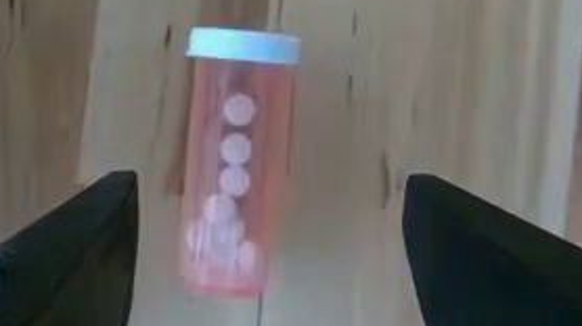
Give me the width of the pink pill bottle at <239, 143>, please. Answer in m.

0.027 m

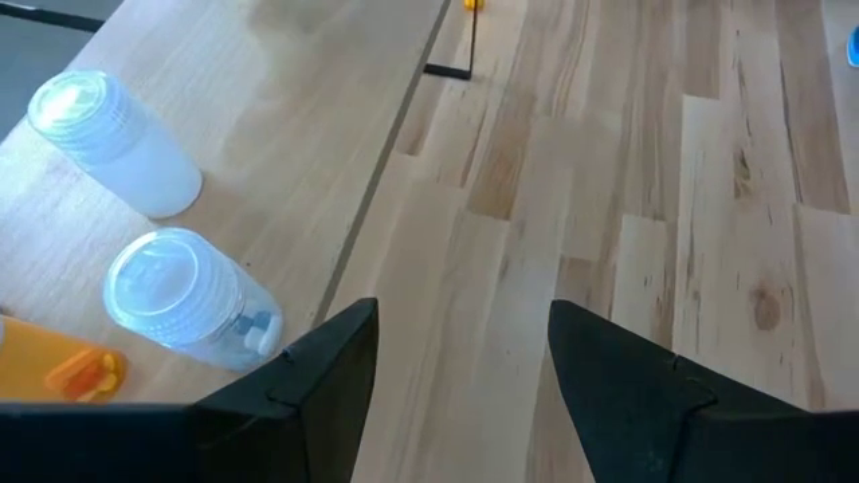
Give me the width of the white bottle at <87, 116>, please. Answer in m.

0.033 m

